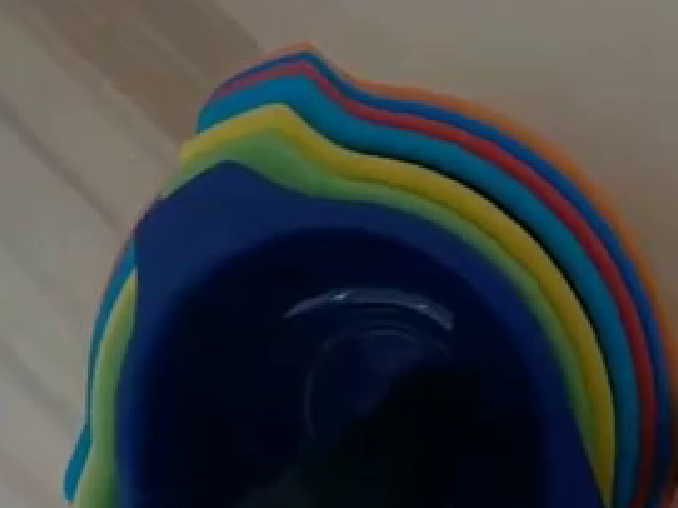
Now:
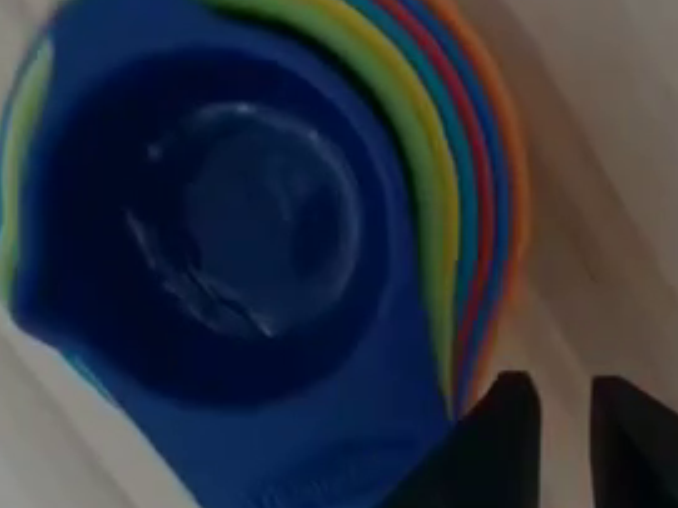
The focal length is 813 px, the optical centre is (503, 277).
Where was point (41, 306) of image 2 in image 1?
moved
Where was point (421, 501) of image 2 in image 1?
on the gripper
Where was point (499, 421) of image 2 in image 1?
on the gripper
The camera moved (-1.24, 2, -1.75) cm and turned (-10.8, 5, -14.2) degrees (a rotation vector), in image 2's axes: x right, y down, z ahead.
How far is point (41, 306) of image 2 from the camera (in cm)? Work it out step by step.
Same point in image 1: it moved, so can't triangulate
Depth ≈ 10.5 cm
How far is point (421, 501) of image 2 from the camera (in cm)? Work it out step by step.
Same point in image 1: it moves with the camera, so can't triangulate
Depth ≈ 6.8 cm
